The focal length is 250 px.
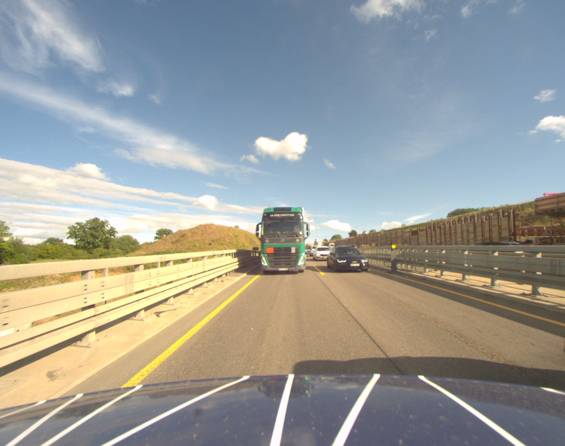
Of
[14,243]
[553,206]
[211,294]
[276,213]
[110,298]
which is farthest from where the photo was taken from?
[14,243]

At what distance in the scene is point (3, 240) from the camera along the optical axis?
70.7 metres

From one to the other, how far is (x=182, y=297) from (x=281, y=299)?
10.4ft

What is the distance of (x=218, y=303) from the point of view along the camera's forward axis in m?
7.37

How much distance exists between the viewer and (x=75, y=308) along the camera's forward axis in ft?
11.5

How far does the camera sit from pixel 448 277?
34.5 ft

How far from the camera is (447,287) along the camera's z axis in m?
8.55

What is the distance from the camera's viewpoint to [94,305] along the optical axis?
12.6ft

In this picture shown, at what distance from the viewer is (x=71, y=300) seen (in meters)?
3.46

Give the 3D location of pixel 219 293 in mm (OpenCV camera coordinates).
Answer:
(-2167, 2472, 8654)

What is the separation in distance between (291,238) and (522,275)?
9.06 m

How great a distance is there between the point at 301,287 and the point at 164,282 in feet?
17.7

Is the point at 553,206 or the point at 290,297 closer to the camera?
the point at 290,297

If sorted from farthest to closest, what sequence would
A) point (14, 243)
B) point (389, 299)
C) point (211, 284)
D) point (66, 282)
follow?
1. point (14, 243)
2. point (211, 284)
3. point (389, 299)
4. point (66, 282)

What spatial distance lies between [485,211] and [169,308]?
95607 millimetres

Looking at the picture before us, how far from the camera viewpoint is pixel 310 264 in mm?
21082

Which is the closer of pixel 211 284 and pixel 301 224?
pixel 211 284

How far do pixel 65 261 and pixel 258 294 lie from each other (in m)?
63.4

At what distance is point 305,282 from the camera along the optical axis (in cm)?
1100

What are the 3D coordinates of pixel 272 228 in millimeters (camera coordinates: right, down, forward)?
(-582, 395, 15490)

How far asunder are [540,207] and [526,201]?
193ft

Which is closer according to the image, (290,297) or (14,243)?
(290,297)

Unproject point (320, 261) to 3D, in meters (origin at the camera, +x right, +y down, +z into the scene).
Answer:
(3.81, 3.82, 24.48)
